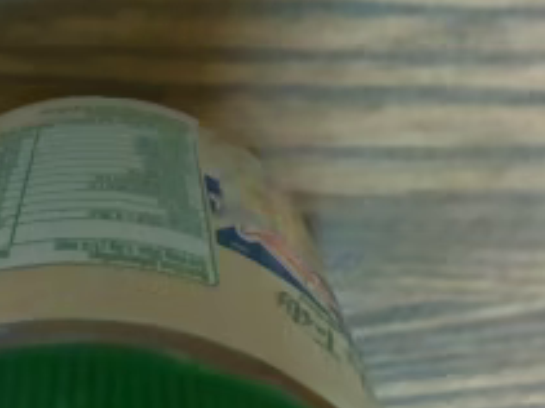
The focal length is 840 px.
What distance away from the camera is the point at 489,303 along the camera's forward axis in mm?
146

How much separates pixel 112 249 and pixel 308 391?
22 mm

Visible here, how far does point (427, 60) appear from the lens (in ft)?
0.408

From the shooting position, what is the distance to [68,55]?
11.5cm

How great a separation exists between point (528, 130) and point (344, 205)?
0.093 ft

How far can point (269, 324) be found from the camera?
0.079 meters

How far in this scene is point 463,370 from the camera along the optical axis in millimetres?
152

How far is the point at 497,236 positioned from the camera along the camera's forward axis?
0.460 ft

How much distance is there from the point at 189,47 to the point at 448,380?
7.5 centimetres

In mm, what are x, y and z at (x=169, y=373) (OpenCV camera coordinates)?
(-8, 14, 67)

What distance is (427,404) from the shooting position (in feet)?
0.508

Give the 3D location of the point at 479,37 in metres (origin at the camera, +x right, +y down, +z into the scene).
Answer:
(0.028, -0.023, 0.124)

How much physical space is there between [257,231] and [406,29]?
0.043 meters

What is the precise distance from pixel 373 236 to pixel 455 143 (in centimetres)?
1.9

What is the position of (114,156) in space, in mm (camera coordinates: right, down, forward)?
(-19, -6, 97)

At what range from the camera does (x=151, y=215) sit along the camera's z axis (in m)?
0.085

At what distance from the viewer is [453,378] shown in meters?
0.153
